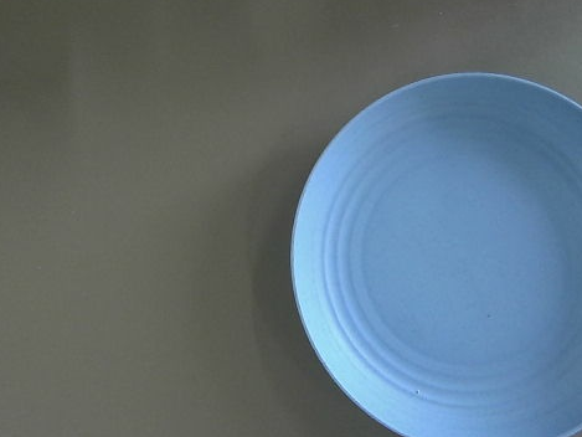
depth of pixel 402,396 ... 34.5 cm
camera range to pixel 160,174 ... 36.1 cm
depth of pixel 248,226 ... 36.2 cm
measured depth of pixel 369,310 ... 35.5 cm
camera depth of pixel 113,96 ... 36.4 cm
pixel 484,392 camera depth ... 35.1 cm
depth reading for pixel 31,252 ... 35.3 cm
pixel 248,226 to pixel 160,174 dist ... 6.4 cm
